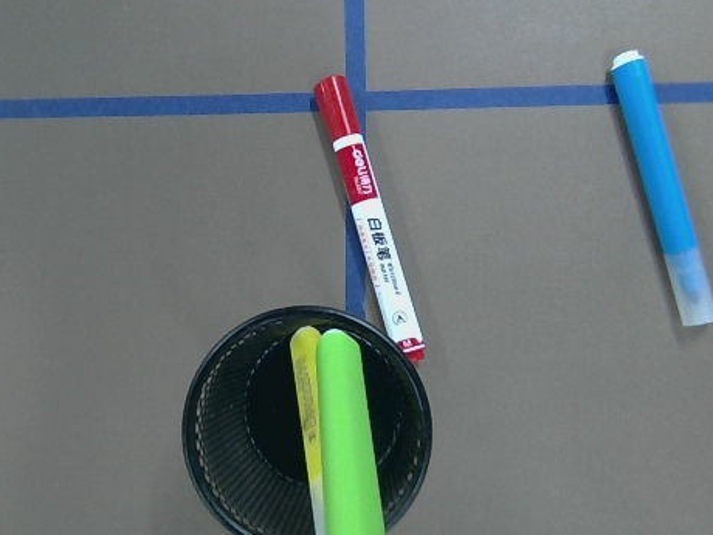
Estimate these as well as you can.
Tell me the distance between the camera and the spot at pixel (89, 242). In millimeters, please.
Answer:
382 millimetres
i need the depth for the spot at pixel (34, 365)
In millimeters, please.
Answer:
376 millimetres
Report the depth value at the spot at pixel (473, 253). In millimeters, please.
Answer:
380 millimetres
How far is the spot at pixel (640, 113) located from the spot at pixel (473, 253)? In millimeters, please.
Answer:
107 millimetres
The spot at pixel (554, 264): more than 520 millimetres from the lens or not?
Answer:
no
